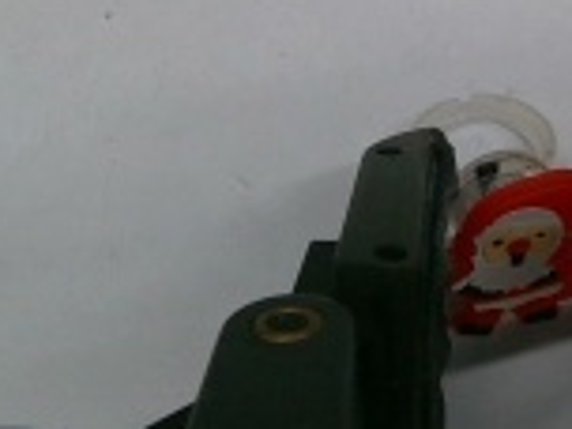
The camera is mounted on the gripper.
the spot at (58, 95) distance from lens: 13.2 cm.
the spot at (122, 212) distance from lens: 12.2 cm.
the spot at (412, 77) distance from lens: 12.3 cm.
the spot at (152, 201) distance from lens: 12.2 cm.
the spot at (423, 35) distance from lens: 12.6 cm.
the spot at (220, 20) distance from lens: 13.2 cm.
